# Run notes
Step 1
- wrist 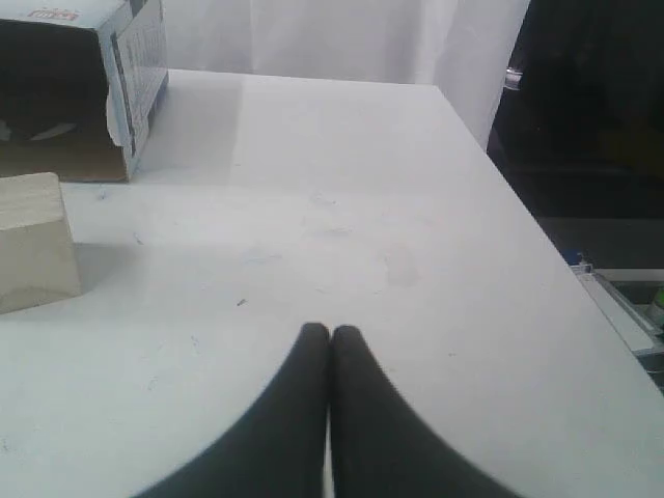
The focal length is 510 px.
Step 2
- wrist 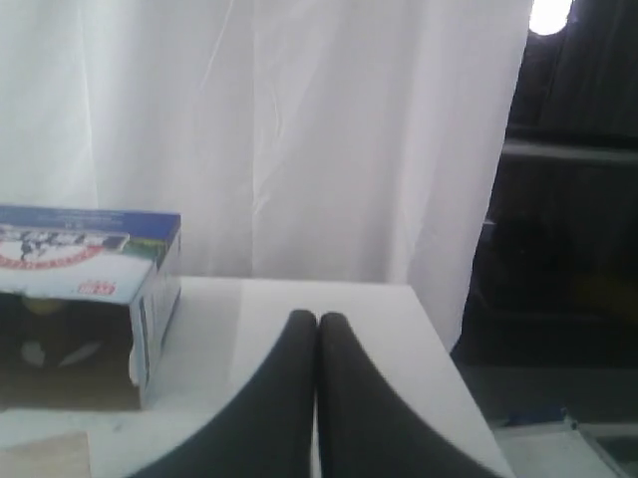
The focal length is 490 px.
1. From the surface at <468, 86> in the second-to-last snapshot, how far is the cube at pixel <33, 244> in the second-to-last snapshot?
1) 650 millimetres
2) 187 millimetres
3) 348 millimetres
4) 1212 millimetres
1) 650 millimetres
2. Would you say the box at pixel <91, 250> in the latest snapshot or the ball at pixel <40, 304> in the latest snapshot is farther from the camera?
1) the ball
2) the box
2) the box
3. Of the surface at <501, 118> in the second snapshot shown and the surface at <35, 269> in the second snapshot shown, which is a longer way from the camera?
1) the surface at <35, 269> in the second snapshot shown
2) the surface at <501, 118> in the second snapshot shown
2) the surface at <501, 118> in the second snapshot shown
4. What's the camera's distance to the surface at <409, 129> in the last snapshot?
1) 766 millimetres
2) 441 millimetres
1) 766 millimetres
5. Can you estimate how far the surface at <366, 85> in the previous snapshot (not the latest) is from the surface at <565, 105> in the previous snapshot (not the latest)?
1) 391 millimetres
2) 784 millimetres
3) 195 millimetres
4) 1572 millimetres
4) 1572 millimetres
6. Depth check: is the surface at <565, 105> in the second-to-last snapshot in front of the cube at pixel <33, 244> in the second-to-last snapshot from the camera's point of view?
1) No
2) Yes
1) No
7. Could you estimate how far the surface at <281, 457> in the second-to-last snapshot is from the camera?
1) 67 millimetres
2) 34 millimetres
1) 67 millimetres
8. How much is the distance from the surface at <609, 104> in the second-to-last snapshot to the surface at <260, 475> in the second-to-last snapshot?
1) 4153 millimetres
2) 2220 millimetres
2) 2220 millimetres
